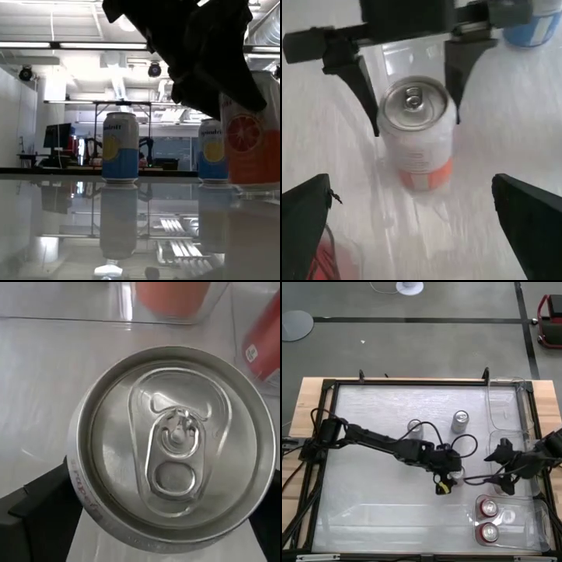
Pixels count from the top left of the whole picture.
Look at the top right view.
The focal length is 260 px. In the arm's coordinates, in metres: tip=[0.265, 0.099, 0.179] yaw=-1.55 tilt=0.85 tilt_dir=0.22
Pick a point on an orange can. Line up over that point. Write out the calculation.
Orange can: pixel (417, 133)
Where the gripper would land: (435, 236)
Gap right in the image ~ -0.003 m
Gap up in the image ~ 0.063 m
Image right, in the arm's axes = (cos(yaw), sin(yaw)) = (cos(-1.55), sin(-1.55)) = (0.021, -1.000)
Image up, in the arm's axes = (-sin(yaw), cos(yaw)) = (1.000, 0.021)
Move = gap right * image right + gap up * image up = -0.003 * (0.021, -1.000) + 0.063 * (1.000, 0.021) = (0.063, 0.004) m
Target = tip + move = (0.265, 0.099) + (0.063, 0.004) = (0.328, 0.103) m
Distance to move = sqrt(0.063**2 + 0.004**2) = 0.063 m
Lined up to begin with (within 0.02 m)? 0.063 >= 0.02, so no
